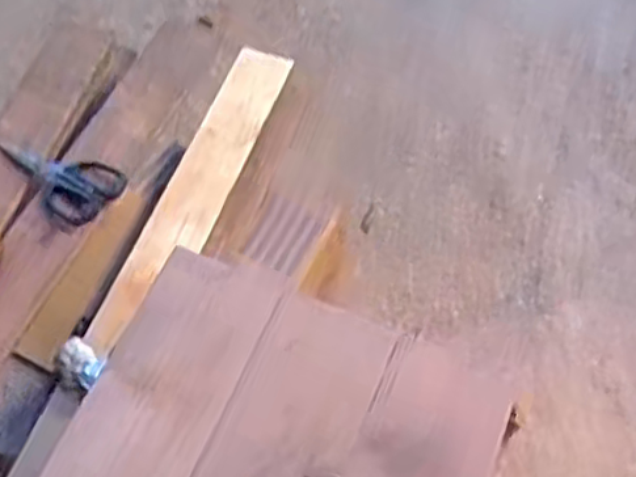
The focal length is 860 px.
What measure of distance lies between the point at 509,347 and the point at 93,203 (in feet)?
2.879

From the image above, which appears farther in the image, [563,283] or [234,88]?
[563,283]

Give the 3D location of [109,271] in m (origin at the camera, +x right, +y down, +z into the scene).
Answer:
(-0.261, 0.042, 1.085)

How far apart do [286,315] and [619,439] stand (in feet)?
2.912

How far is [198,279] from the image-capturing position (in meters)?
0.858

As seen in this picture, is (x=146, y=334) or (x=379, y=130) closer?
(x=146, y=334)

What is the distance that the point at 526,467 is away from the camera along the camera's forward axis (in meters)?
1.474

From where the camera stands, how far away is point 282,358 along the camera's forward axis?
82.9cm

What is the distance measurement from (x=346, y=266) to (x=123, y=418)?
2.687 feet

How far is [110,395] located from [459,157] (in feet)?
3.655

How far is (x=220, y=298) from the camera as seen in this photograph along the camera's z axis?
2.792ft

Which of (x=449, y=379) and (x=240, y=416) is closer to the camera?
(x=240, y=416)

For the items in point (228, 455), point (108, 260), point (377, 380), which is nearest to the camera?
point (228, 455)

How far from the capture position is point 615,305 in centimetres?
160.4

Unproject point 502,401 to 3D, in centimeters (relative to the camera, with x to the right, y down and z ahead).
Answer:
(32.5, 28.7, 151.4)

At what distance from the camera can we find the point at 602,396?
1.531m

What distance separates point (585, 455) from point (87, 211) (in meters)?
0.977

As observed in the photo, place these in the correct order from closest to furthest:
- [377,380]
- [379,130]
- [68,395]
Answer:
1. [377,380]
2. [68,395]
3. [379,130]

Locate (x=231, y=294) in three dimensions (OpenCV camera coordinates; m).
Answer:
(-0.086, 0.055, 0.860)

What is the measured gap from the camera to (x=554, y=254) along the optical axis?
1.627m

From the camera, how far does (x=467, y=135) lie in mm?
1812

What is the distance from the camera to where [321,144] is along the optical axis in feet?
5.825

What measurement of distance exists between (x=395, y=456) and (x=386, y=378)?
8.3cm
